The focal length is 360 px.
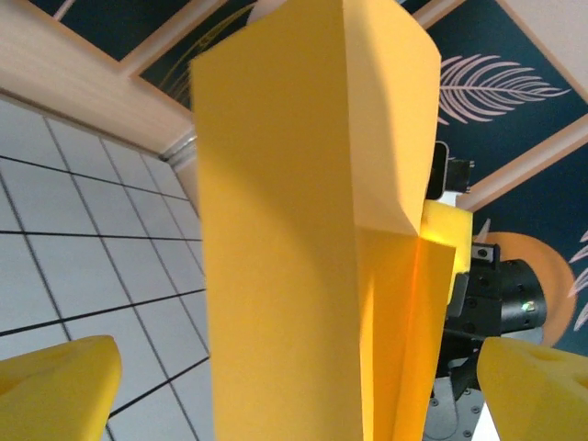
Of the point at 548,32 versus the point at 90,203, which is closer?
the point at 90,203

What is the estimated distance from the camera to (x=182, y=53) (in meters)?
0.602

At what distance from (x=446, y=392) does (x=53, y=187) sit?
0.474 meters

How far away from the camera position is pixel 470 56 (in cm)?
68.2

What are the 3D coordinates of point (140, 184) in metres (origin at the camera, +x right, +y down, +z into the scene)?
(-0.265, -0.067, 0.630)

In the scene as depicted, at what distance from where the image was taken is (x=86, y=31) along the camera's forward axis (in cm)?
47.7

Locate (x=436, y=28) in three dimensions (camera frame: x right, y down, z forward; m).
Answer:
(0.280, -0.375, 0.697)

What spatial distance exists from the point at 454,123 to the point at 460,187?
0.503 m

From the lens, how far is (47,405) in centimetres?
6.8

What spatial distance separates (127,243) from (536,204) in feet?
2.259

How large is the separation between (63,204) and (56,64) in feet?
0.665

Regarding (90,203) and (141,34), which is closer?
(90,203)

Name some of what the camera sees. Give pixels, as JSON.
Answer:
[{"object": "paper", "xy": [277, 258]}]

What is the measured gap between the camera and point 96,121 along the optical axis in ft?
2.009

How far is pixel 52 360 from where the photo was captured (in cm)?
7.7

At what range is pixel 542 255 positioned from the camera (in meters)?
0.646

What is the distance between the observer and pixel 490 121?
674mm

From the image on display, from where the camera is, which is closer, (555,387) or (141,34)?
(555,387)
